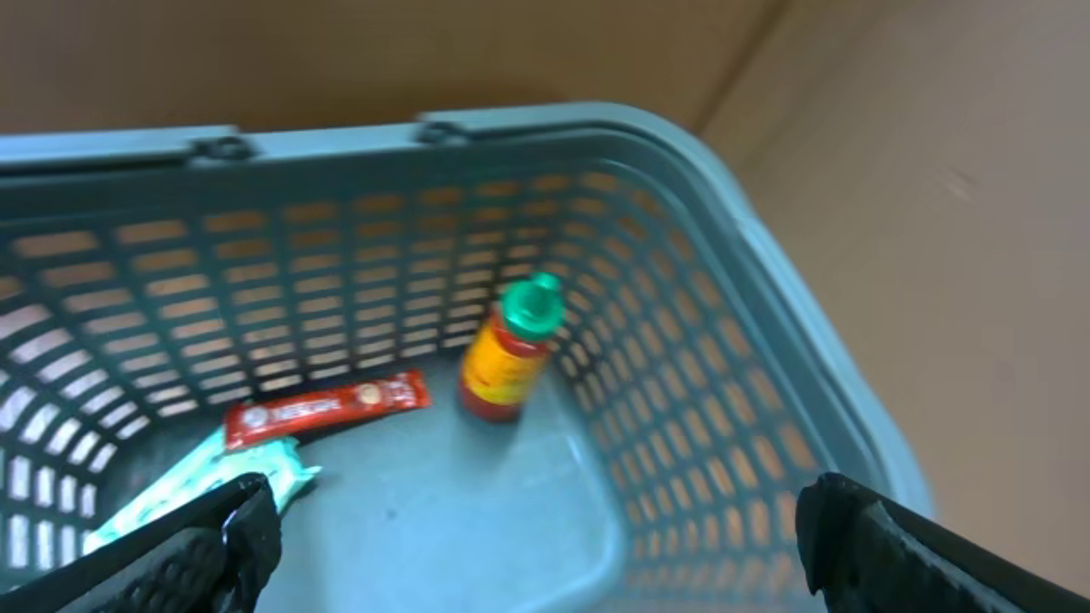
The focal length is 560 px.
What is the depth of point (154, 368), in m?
0.346
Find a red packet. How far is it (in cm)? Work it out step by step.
Pixel: (353, 402)
Opposite edges: (226, 430), (424, 385)
Span in the image = sqrt((424 - 226)^2 + (430 - 385)^2) = 203 px
Physical span: about 14.8 cm
Depth = focal length * physical span / span in the image = 560 * 14.8 / 203 = 40.8 cm
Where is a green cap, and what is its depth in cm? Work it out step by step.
Pixel: (532, 303)
Opposite edges: (501, 312), (562, 303)
Span in the image = sqrt((562 - 501)^2 + (312 - 303)^2) = 62 px
Physical span: about 4.0 cm
Depth = focal length * physical span / span in the image = 560 * 4.0 / 62 = 36.1 cm
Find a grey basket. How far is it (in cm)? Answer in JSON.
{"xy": [251, 264], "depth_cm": 30.6}
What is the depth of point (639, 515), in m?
0.431
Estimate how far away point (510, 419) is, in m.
0.474
